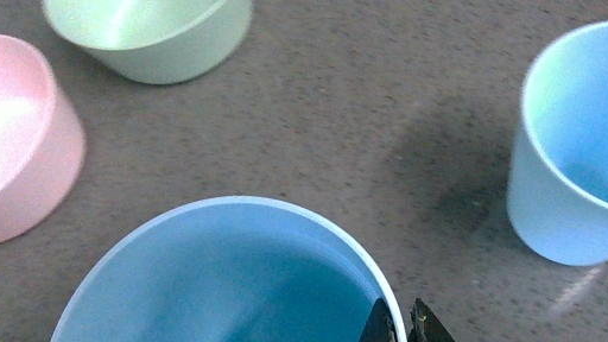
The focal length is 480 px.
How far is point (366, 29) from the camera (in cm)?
28.3
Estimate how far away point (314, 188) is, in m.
0.24
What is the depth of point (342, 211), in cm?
23.8
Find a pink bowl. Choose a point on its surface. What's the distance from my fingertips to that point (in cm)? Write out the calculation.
Where the fingertips would meet: pixel (388, 306), depth ≈ 10.2 cm
Pink bowl: pixel (18, 105), depth ≈ 28.2 cm
Forward = object depth - fingertip depth = 28.2 - 10.2 = 18.0 cm
Right of the fingertips ≈ -20.6 cm
Down from the fingertips ≈ -8.2 cm
Total distance = √(forward² + right² + down²) = √(18.0² + (-20.6)² + (-8.2)²) = 28.6 cm
